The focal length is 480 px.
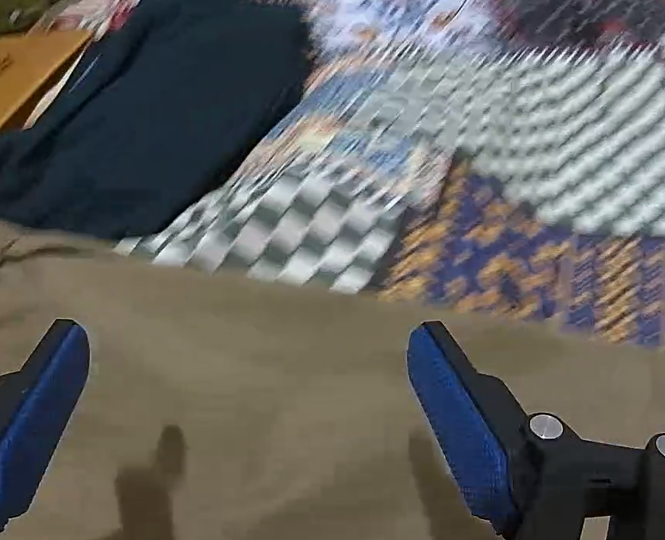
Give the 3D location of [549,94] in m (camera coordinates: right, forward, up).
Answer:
(0.198, 0.373, 0.144)

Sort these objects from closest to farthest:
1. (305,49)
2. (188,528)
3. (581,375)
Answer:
(188,528) → (581,375) → (305,49)

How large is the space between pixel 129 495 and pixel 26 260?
12.2cm

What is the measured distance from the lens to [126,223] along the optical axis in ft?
1.020

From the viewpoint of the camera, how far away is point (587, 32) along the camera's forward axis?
381mm

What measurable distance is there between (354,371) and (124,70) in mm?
370

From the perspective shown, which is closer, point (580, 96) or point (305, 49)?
point (580, 96)

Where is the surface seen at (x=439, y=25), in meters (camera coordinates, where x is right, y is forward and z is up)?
(0.122, 0.447, 0.249)

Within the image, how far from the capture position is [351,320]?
20.7cm

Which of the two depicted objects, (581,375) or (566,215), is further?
(566,215)

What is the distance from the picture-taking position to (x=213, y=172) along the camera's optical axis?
327 millimetres

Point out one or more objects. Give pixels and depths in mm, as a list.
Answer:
- pants [260, 391]: 174 mm

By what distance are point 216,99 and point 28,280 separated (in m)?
0.249

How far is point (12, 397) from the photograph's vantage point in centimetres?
7.3

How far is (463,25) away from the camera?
436 mm

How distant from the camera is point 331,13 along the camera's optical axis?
0.496m

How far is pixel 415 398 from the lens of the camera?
0.185 m

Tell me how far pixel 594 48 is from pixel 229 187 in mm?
364
